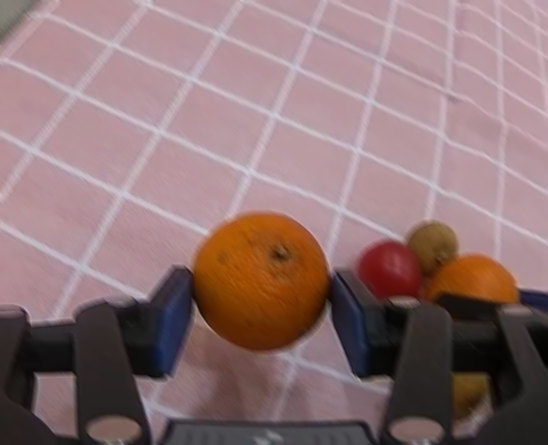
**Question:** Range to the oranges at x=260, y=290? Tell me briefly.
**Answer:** Approximately 14.1 cm.

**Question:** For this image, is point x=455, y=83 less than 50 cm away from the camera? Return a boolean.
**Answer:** true

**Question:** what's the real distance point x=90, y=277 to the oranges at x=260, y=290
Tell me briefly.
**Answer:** Looks like 9.2 cm.

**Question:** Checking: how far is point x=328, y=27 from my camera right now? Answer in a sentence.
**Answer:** It's roughly 31.0 cm from the lens.

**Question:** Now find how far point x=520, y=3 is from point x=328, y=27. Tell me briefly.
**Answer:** About 23.9 cm apart.

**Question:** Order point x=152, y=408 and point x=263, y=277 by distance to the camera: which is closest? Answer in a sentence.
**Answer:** Point x=263, y=277 is in front.

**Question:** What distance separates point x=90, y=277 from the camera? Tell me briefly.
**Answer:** Depth: 20.0 cm.

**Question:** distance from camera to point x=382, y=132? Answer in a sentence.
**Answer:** It's about 28.2 cm away.

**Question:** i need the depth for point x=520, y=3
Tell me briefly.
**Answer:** Roughly 41.4 cm.

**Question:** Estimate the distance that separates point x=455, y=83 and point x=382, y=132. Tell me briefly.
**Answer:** ~8.5 cm

